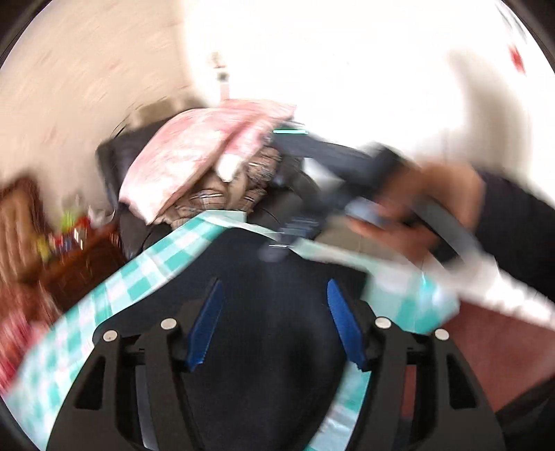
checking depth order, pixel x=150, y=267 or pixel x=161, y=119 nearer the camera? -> pixel x=150, y=267
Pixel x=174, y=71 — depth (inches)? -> 45.6 in
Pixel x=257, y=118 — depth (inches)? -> 32.3 in
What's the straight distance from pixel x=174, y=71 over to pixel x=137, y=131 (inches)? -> 27.7 in
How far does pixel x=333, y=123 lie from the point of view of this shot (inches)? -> 33.5 in
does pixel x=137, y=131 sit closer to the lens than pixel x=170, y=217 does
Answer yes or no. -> no
